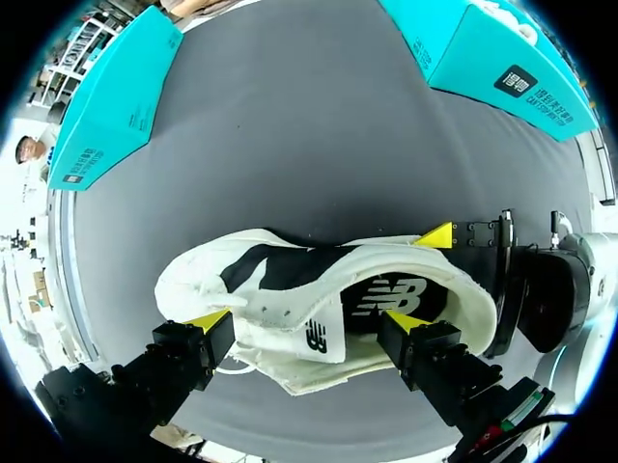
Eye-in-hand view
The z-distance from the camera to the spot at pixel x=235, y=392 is 22 cm.
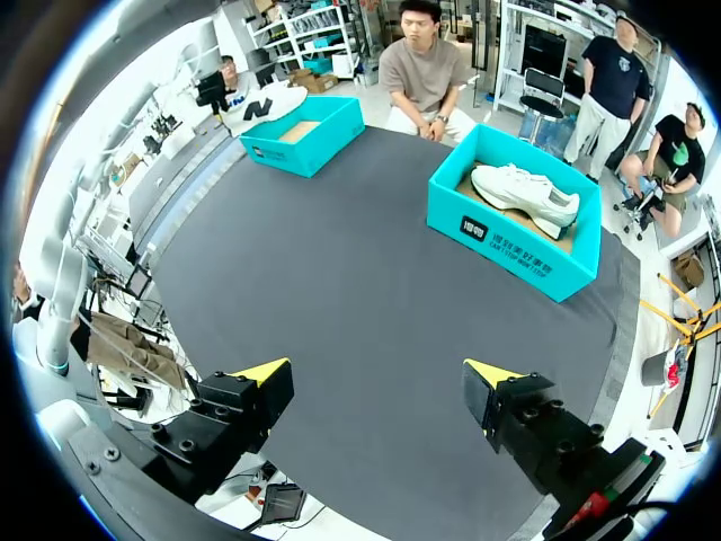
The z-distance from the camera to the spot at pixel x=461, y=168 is 53 cm.
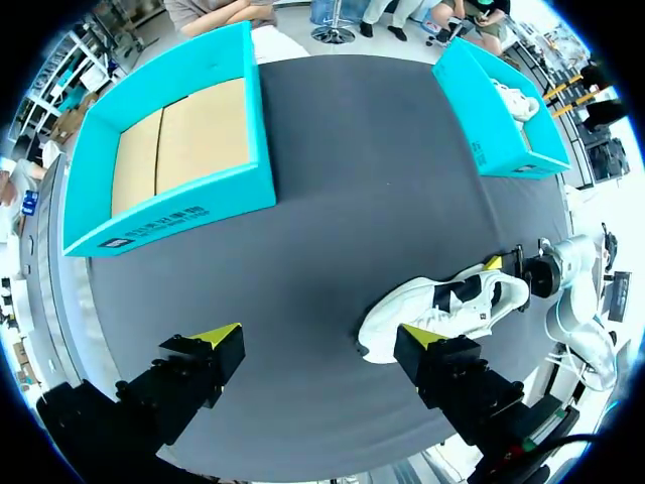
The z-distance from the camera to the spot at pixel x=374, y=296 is 31 cm.
